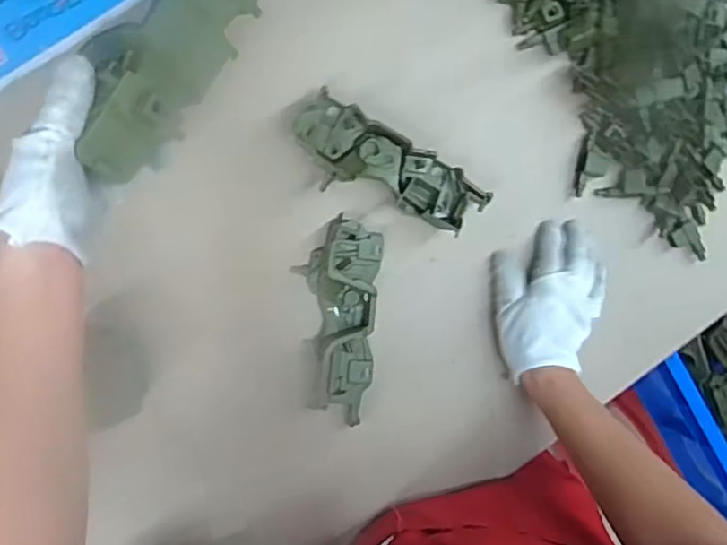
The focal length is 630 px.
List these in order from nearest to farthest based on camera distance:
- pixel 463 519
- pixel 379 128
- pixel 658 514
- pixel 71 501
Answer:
pixel 71 501 < pixel 658 514 < pixel 463 519 < pixel 379 128

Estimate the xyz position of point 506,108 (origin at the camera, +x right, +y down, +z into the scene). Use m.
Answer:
(0.144, -0.164, 0.631)

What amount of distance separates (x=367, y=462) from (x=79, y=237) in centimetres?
33.8

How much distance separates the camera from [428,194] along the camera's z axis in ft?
1.927

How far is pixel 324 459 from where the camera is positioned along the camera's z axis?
60.7cm

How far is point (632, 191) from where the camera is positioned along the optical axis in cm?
62.6

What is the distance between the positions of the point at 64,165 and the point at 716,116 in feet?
1.904

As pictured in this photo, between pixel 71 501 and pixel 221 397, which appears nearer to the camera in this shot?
pixel 71 501

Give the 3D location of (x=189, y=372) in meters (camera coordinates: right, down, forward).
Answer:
(-0.164, 0.095, 0.604)

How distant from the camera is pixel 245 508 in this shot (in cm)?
58.9

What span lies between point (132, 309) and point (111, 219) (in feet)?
0.277

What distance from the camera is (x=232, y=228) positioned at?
2.028ft

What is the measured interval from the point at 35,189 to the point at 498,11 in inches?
17.61

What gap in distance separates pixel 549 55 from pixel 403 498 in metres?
0.452

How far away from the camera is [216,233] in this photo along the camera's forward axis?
0.615 meters

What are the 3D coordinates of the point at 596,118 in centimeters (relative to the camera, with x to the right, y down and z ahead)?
(23.1, -15.2, 62.0)

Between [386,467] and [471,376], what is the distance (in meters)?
0.121

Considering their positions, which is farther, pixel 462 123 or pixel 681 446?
pixel 681 446

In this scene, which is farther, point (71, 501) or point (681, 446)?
point (681, 446)

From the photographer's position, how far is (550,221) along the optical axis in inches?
24.74

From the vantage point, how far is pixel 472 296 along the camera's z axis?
0.628 meters

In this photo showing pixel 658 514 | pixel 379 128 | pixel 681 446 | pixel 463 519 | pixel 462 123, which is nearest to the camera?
pixel 658 514

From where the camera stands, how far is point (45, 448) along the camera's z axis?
1.293 feet
